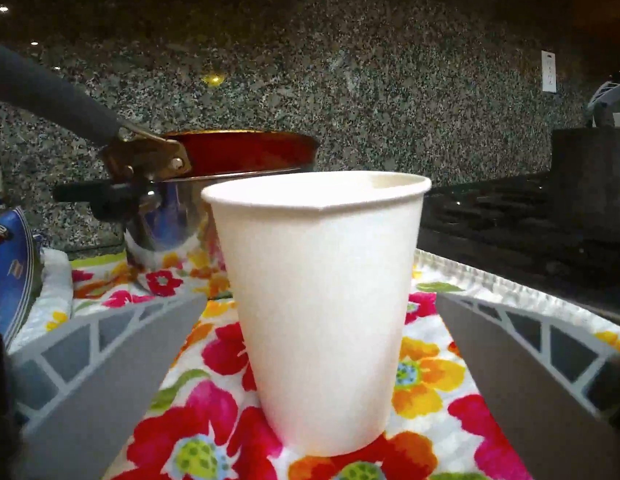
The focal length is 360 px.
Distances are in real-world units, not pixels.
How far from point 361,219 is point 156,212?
206 mm

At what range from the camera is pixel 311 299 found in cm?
11.5

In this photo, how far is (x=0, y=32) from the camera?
370 mm

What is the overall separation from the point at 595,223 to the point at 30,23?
0.68 metres

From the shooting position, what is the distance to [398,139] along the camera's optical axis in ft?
2.22

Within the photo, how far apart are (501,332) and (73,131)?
0.22 m

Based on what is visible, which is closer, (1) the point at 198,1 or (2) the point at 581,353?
(2) the point at 581,353

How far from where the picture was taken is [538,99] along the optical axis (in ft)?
2.78

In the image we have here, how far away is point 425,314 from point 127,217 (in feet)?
0.73

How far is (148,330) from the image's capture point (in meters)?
0.09

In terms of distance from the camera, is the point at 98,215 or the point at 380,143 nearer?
the point at 98,215

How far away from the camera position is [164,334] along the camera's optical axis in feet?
0.32

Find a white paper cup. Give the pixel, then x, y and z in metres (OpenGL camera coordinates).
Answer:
(318, 314), at (0.003, -0.025, -0.117)

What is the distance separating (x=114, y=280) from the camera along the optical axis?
0.34 meters

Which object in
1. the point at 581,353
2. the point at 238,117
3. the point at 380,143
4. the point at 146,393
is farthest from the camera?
the point at 380,143

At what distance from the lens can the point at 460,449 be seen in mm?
136

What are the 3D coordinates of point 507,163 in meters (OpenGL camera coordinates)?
(0.494, 0.184, -0.835)

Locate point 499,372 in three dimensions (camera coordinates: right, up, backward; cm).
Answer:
(4.3, -3.1, -7.9)
